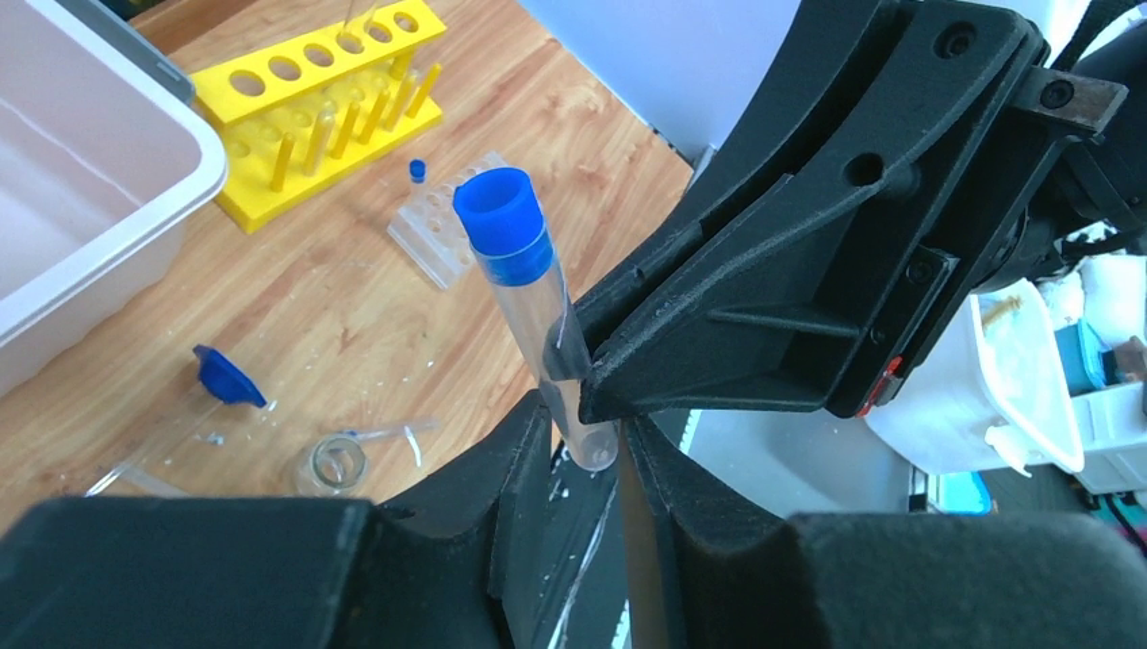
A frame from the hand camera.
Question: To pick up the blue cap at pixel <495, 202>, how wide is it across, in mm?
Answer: 12 millimetres

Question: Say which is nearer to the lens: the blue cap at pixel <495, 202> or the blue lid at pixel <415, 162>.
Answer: the blue cap

